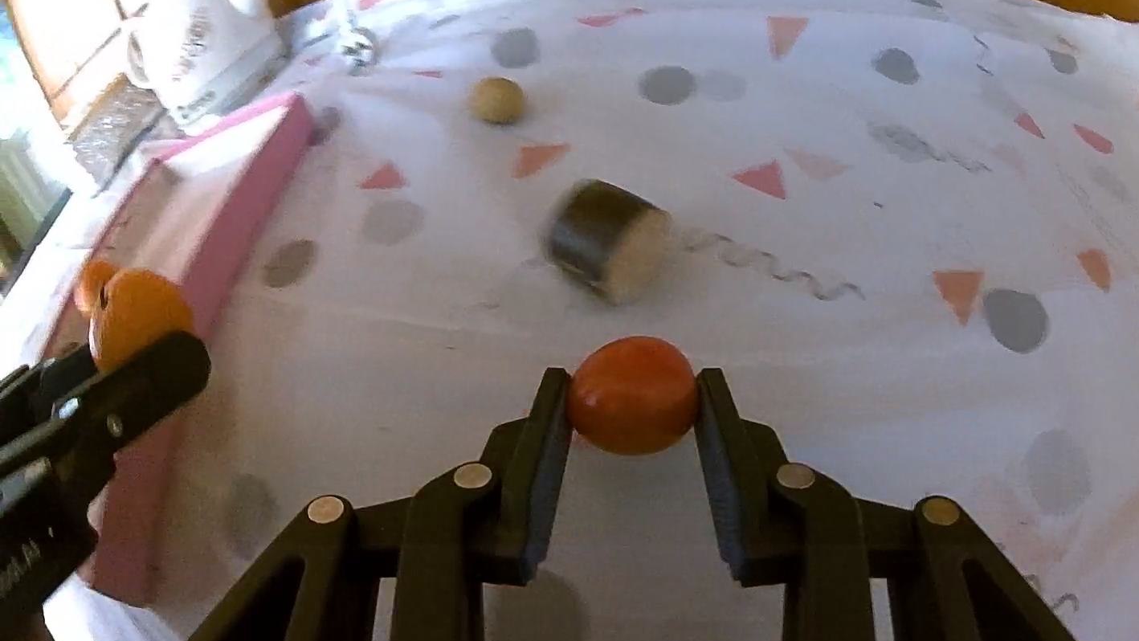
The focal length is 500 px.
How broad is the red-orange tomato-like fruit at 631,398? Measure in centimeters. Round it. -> It's about 3 centimeters across.
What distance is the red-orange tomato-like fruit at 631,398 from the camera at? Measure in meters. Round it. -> Looks like 0.10 meters.
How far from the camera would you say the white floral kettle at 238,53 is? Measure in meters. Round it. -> Estimated at 0.33 meters.
